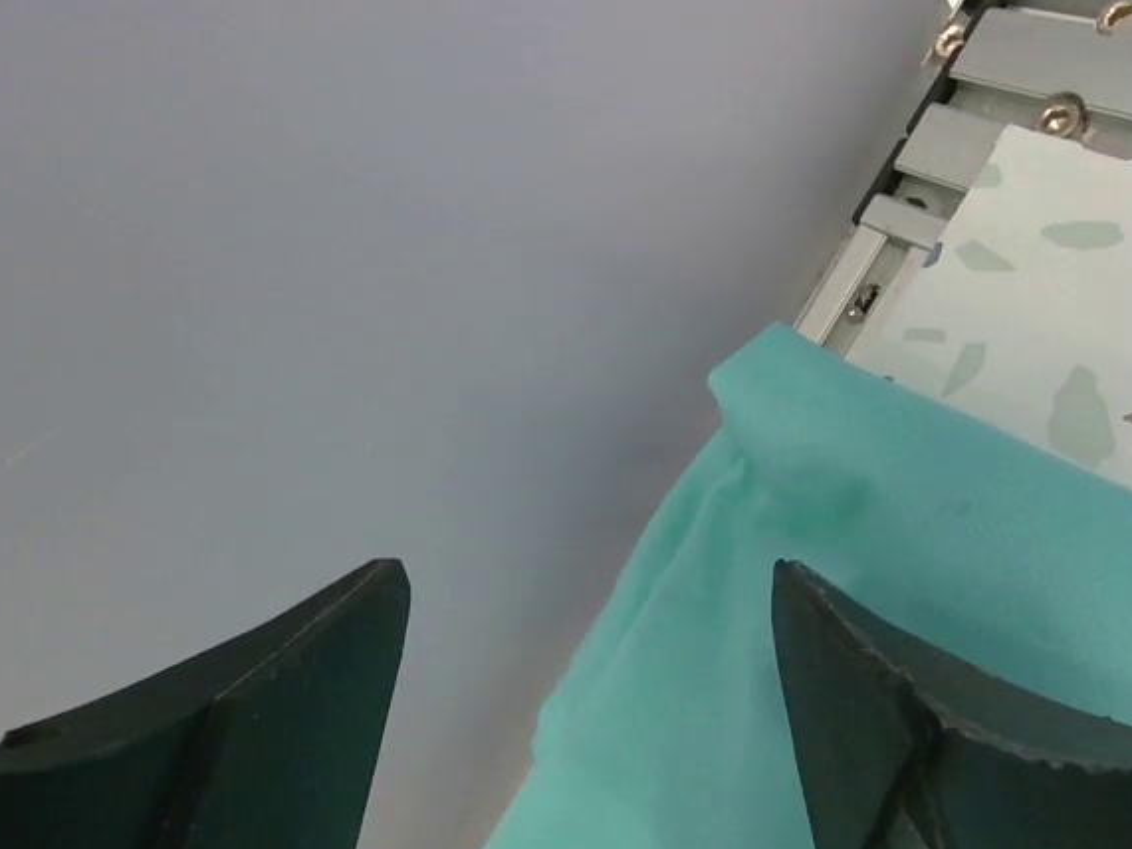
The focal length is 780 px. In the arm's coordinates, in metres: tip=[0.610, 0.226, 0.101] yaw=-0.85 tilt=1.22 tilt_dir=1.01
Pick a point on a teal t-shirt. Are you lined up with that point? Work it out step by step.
Teal t-shirt: at (934, 621)
Where the gripper would land if lowered vertically: (726, 596)
Error right in the picture ≈ 0.048 m
Error up in the picture ≈ -0.008 m
Picture right, in the arm's axes = (cos(yaw), sin(yaw)) = (cos(-0.85), sin(-0.85)) = (0.660, -0.751)
Picture up, in the arm's axes = (-sin(yaw), cos(yaw)) = (0.751, 0.660)
Move = error right · picture right + error up · picture up = 0.048 · (0.660, -0.751) + (-0.008) · (0.751, 0.660) = (0.026, -0.041) m
Goal = tip + move = (0.610, 0.226) + (0.026, -0.041) = (0.636, 0.185) m
Distance to move = √(0.026² + (-0.041)²) = 0.049 m
Lined up (within 0.02 m)? 0.049 ≥ 0.02, so no
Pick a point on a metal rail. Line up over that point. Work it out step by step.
Metal rail: at (1093, 66)
Where the gripper would land if lowered vertically: (726, 596)
Error right in the picture ≈ 0.094 m
Error up in the picture ≈ 0.121 m
Picture right, in the arm's axes = (cos(yaw), sin(yaw)) = (cos(-0.85), sin(-0.85)) = (0.660, -0.751)
Picture up, in the arm's axes = (-sin(yaw), cos(yaw)) = (0.751, 0.660)
Move = error right · picture right + error up · picture up = 0.094 · (0.660, -0.751) + 0.121 · (0.751, 0.660) = (0.153, 0.009) m
Goal = tip + move = (0.610, 0.226) + (0.153, 0.009) = (0.763, 0.235) m
Distance to move = √(0.153² + 0.009²) = 0.153 m
Already lined up (within 0.02 m)? 0.153 ≥ 0.02, so no
